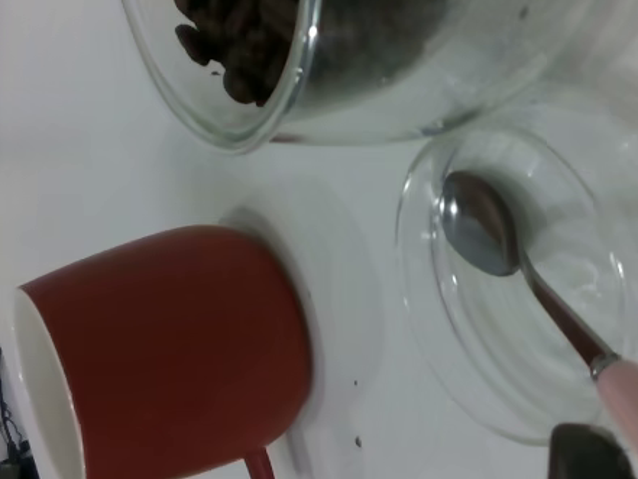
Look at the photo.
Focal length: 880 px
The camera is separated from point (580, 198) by 19.8 centimeters.
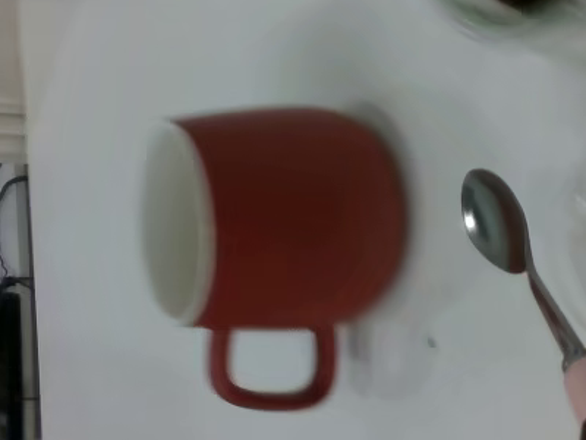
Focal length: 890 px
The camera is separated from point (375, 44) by 36.8 centimeters.
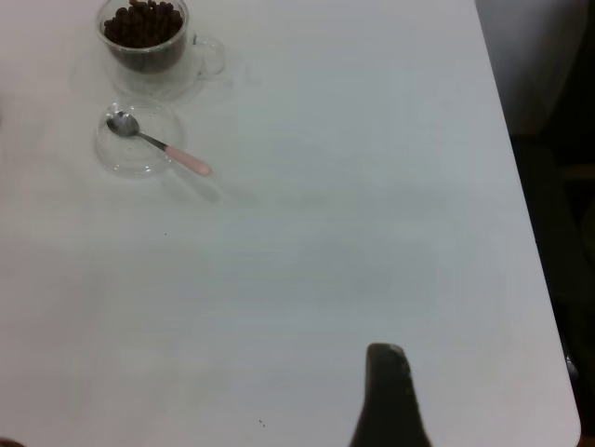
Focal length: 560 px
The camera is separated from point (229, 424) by 43.6 centimeters.
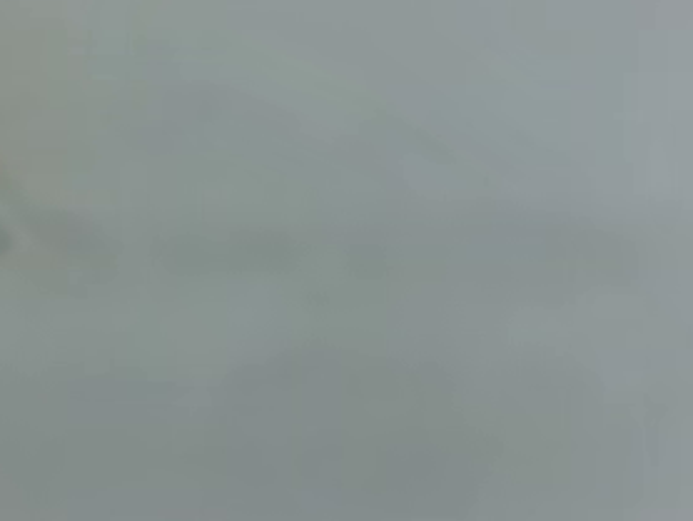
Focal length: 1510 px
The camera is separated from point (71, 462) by 48.4 centimeters.
